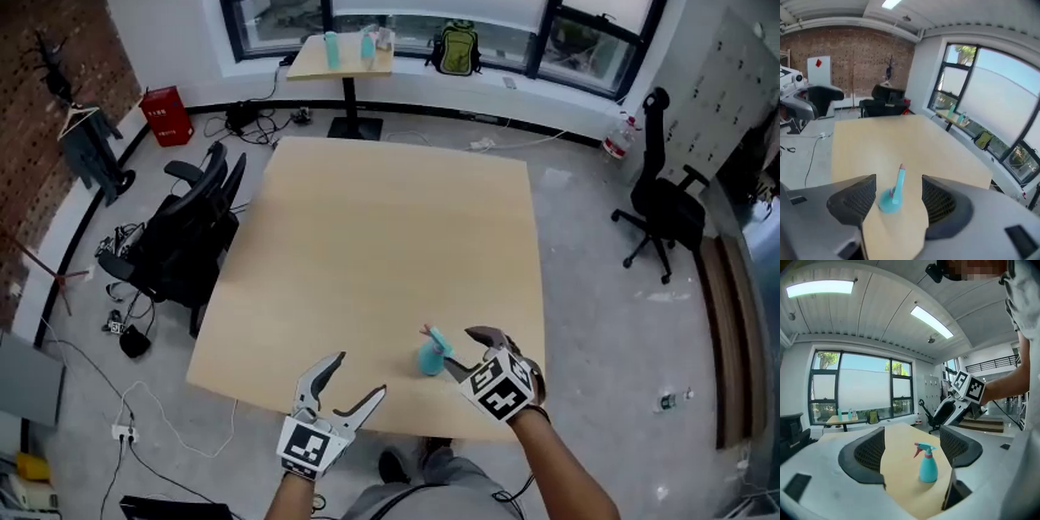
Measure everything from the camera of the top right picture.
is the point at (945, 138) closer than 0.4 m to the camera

no

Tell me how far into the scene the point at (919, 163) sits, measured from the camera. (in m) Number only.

0.47

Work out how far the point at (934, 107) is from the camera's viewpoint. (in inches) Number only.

117

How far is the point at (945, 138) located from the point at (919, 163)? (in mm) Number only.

436

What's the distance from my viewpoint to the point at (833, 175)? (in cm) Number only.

26

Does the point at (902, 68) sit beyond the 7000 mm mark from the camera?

no

